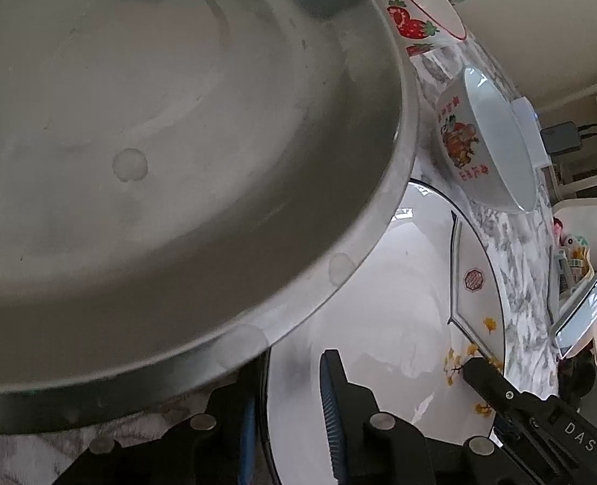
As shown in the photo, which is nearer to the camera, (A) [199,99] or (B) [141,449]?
(B) [141,449]

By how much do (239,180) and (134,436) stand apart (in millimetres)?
94

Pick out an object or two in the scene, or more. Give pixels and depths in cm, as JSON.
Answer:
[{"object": "big round steel basin", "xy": [116, 121], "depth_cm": 8.4}]

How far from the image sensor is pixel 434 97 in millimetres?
248

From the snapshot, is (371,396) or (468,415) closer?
(371,396)

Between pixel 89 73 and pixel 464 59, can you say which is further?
pixel 464 59

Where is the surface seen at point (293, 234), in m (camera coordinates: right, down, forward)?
(-0.001, -0.002, 0.079)

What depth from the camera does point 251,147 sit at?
4.14 inches

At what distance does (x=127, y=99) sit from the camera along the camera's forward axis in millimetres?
87

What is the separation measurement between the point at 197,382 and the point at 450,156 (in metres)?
0.20

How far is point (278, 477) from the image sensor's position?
0.09 meters

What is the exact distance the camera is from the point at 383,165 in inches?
3.45

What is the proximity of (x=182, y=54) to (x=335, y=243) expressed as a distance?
0.09 metres

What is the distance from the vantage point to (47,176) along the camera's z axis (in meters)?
0.07

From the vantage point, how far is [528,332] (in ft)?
0.92

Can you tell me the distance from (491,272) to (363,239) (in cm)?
16.0

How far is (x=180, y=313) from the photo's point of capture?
5.8 centimetres

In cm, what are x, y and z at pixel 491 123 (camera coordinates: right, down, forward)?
(16.3, -10.4, 23.2)
